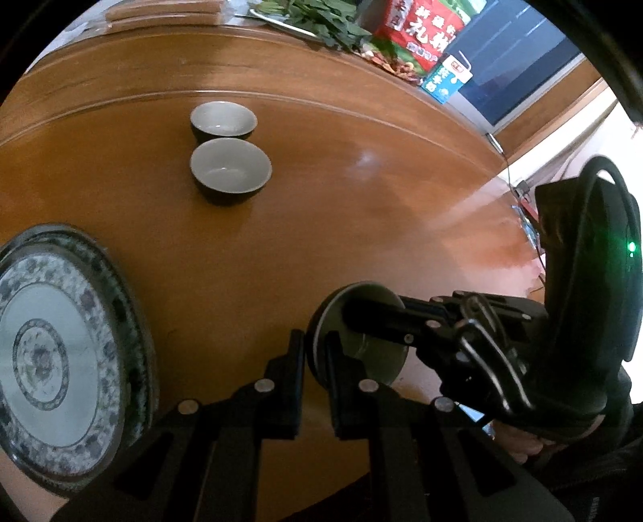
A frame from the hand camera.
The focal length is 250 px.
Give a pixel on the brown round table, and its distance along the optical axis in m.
(361, 224), 0.24 m
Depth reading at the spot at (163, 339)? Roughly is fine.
0.13 m
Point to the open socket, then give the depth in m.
Not in view
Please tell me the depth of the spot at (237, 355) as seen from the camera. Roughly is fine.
0.14 m
